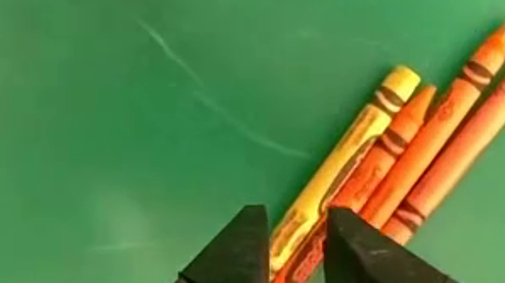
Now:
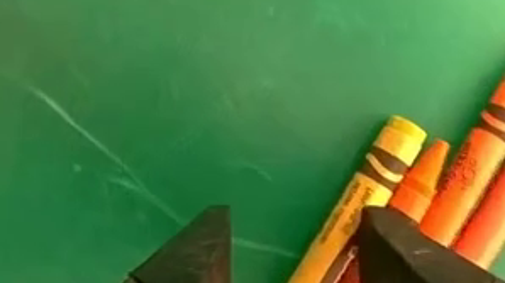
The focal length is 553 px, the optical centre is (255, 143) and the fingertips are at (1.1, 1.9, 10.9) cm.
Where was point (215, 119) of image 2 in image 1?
[269, 58]
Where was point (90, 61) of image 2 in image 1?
[185, 11]
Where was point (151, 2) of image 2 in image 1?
out of view
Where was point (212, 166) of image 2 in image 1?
[266, 90]
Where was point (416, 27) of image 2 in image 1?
out of view
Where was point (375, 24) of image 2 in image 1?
out of view
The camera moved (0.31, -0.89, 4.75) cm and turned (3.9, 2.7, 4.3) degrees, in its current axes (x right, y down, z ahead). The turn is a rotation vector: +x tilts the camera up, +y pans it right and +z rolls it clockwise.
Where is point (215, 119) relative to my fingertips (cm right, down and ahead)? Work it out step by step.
In image 1: (269, 58)
Lens distortion: small
With the camera's turn undone = (269, 58) rotated by (-3.9, -2.7, -4.3) degrees = (238, 96)
Disparity in x = 238 - 215 = 23 px
Pixels from centre = 238 - 255 = -17 px
Depth = (focal length × move right - pixels from centre × move ahead) / disparity = (553 × 0.31 - (-17) × 4.75) / 23 = (171.43 - (-80.75)) / 23 = 252.18 / 23 = 11.0 cm
Right of the camera = (x - centre x) × depth / focal length = (215 - 255) × 11.0 / 553 = -0.8 cm
Down from the camera = (y - centre y) × depth / focal length = (119 - 143) × 11.0 / 553 = -0.5 cm
From the fingertips = (right, down, depth) - fingertips = (-0.8, -0.5, 11.0) - (1.1, 1.9, 10.9) = (-1.9, -2.4, 0.1) cm
Between the fingers? no
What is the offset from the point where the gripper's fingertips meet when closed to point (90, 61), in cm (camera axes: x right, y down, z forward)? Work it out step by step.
In image 1: (185, 11)
Lens distortion: small
With the camera's turn undone = (185, 11) rotated by (-3.9, -2.7, -4.3) degrees = (151, 56)
Disparity in x = 151 - 90 = 61 px
Pixels from centre = 151 - 255 = -104 px
Depth = (focal length × move right - pixels from centre × move ahead) / disparity = (553 × 0.31 - (-104) × 4.75) / 61 = (171.43 - (-494)) / 61 = 665.43 / 61 = 10.9 cm
Right of the camera = (x - centre x) × depth / focal length = (90 - 255) × 10.9 / 553 = -3.3 cm
Down from the camera = (y - centre y) × depth / focal length = (61 - 143) × 10.9 / 553 = -1.6 cm
From the fingertips = (right, down, depth) - fingertips = (-3.3, -1.6, 10.9) - (1.1, 1.9, 10.9) = (-4.4, -3.5, 0.0) cm
Between the fingers? no
